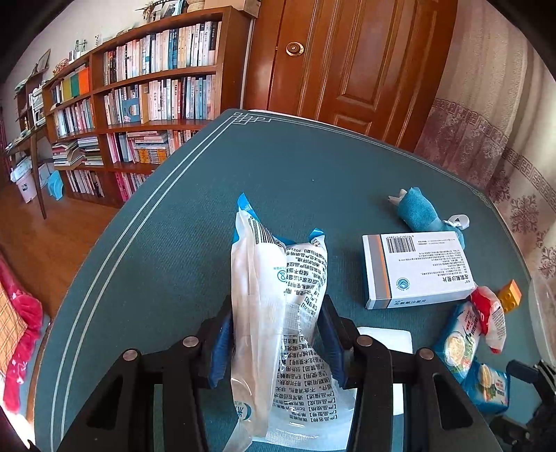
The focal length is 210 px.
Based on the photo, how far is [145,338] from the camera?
0.390 ft

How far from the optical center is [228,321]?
3.65 inches

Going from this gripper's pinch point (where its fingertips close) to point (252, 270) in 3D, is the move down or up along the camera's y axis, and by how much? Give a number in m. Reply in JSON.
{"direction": "up", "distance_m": 0.023}

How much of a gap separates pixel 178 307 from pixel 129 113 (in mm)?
1158

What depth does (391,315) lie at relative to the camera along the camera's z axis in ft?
0.52

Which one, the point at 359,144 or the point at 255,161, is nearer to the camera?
the point at 255,161

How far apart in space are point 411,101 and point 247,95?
30.00 inches

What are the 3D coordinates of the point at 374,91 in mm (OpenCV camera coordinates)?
(411, -665, 687)

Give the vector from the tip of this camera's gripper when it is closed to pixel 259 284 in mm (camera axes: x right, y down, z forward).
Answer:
(-9, -17, -37)

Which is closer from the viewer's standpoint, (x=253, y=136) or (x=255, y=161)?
(x=255, y=161)

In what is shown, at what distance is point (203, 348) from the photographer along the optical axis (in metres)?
0.07

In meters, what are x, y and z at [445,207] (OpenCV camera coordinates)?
(0.294, -0.066, 0.292)

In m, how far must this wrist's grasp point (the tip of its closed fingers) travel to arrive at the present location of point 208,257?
0.07

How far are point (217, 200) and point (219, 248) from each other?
64 mm

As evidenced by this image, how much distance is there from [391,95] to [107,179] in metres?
1.70

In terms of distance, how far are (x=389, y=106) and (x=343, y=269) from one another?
0.94 m

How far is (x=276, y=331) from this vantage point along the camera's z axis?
0.09m

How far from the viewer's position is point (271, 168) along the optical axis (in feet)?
0.88

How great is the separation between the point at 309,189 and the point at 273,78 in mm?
815

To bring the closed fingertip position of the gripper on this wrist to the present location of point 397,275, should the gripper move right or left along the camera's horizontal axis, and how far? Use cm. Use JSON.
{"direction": "right", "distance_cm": 9.3}

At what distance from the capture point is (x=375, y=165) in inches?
12.90

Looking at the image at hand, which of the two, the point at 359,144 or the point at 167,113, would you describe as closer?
the point at 359,144

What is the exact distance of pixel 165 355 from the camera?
2.55 inches

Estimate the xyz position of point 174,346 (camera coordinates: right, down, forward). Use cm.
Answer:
(-4.2, 4.0, 7.1)

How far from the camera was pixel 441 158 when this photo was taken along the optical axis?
54.0 centimetres

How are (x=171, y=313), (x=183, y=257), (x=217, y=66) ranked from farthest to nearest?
(x=217, y=66) > (x=183, y=257) > (x=171, y=313)

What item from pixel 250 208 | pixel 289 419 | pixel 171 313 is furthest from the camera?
pixel 171 313
